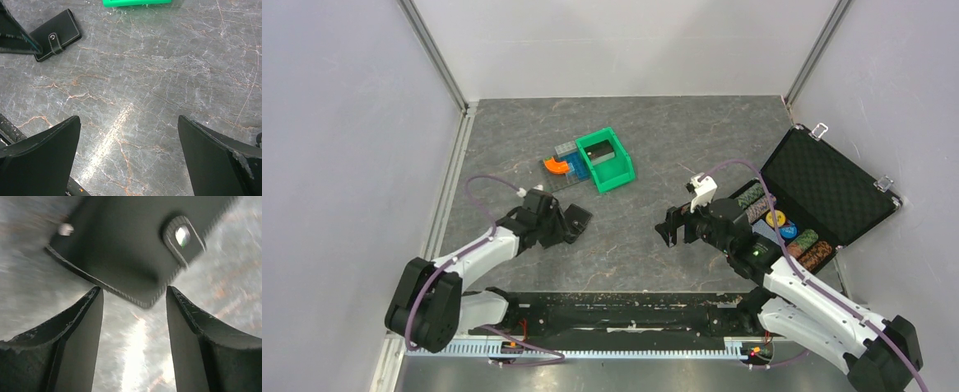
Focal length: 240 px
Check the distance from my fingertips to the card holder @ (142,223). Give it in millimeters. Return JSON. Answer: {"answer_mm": 43}
